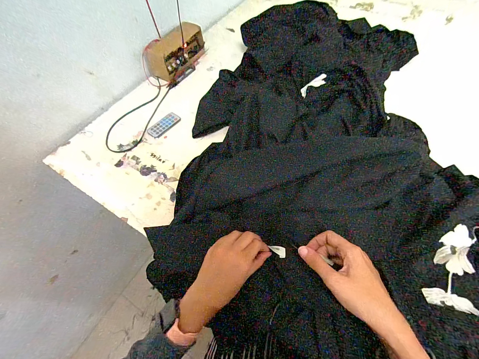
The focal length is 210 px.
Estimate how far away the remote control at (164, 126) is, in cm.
54.2
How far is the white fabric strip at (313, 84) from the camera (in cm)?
47.2
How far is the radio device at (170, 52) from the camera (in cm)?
63.3
